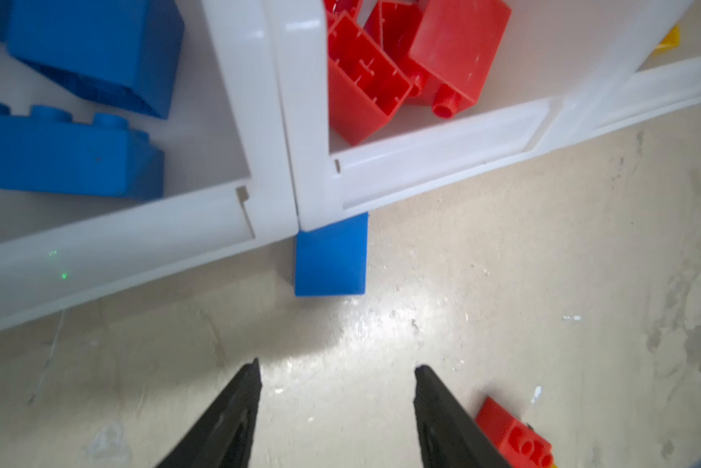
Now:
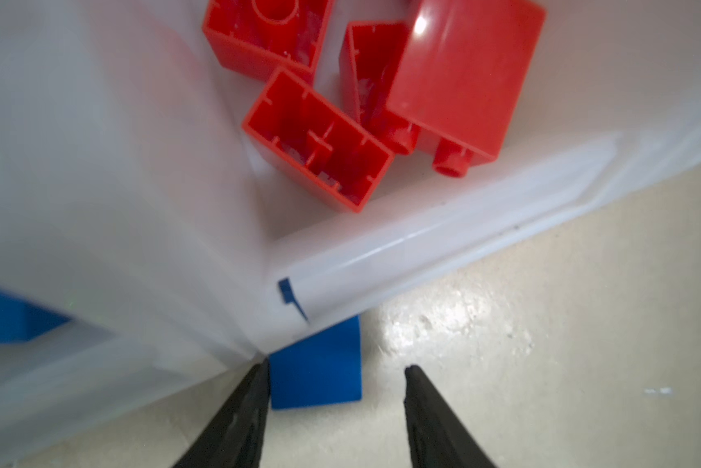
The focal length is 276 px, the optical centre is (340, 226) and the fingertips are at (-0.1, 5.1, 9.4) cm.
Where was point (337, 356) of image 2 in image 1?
[349, 251]
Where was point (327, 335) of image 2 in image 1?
[344, 228]
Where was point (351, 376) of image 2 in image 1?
[358, 271]
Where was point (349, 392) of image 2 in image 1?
[355, 286]
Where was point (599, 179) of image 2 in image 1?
[538, 132]
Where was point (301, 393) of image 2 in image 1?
[319, 281]
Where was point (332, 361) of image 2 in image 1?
[344, 254]
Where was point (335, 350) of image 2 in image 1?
[348, 244]
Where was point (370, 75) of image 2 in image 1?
[389, 41]
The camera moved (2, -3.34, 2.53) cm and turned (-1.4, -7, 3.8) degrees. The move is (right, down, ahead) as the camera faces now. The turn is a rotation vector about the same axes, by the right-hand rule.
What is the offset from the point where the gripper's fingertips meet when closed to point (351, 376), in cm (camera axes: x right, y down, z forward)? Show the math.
Same point in image 1: (358, 271)
Lens distortion: small
Corrected for the turn = (358, 271) rotated by (1.4, 7, -3.8) degrees = (395, 262)
Disparity in y = 262 - 376 = -114 px
Pixels from centre = 262 - 226 = 36 px
Depth = (focal length * move down - pixels from centre * move ahead) / disparity = (276 * (-3.34) - 36 * 2.53) / (-114) = (-921.84 - 91.08) / (-114) = -1012.92 / (-114) = 8.9 cm
Right of the camera ~ 0.4 cm
Down from the camera ~ 4.5 cm
Offset = (right, down, depth) - fingertips = (0.4, 4.5, 8.9) - (-0.1, 5.1, 9.4) = (0.5, -0.6, -0.5) cm
Between the fingers? yes
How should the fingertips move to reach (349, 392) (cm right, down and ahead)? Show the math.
Same point in image 1: (355, 286)
Lens distortion: small
Corrected for the turn = (355, 286) rotated by (1.4, 7, -3.8) degrees = (393, 278)
Disparity in y = 278 - 392 = -114 px
Pixels from centre = 278 - 226 = 52 px
Depth = (focal length * move down - pixels from centre * move ahead) / disparity = (276 * (-3.34) - 52 * 2.53) / (-114) = (-921.84 - 131.56) / (-114) = -1053.4 / (-114) = 9.2 cm
Right of the camera ~ 0.3 cm
Down from the camera ~ 5.2 cm
Offset = (right, down, depth) - fingertips = (0.3, 5.2, 9.2) - (-0.1, 5.1, 9.4) = (0.4, 0.1, -0.2) cm
Between the fingers? yes
